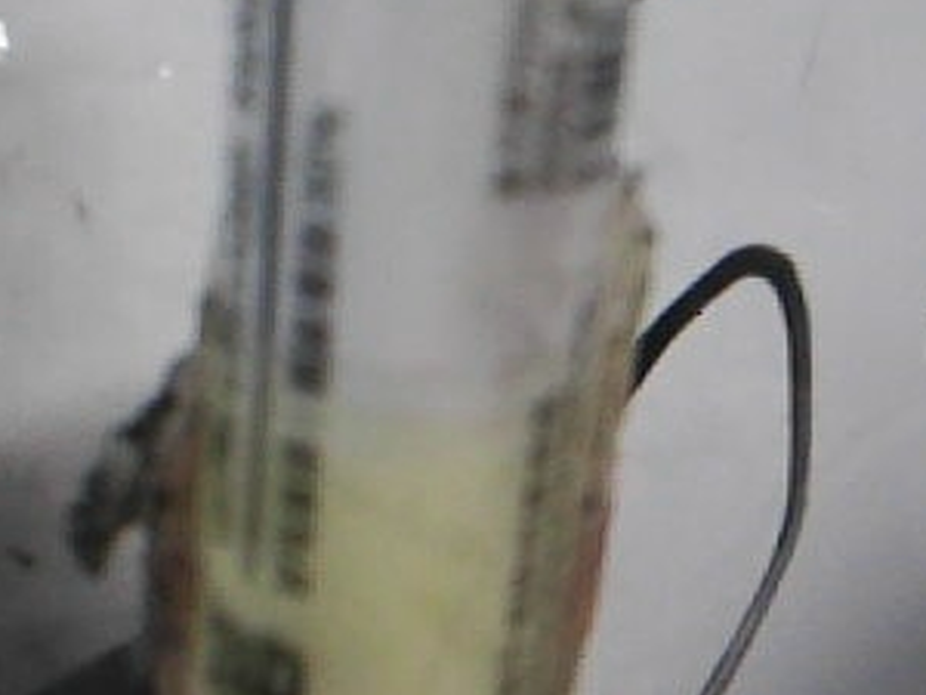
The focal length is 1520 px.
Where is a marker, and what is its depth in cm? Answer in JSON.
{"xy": [405, 393], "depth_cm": 5.8}
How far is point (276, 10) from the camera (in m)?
0.056
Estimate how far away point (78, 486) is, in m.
0.111
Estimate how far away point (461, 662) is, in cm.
6.3
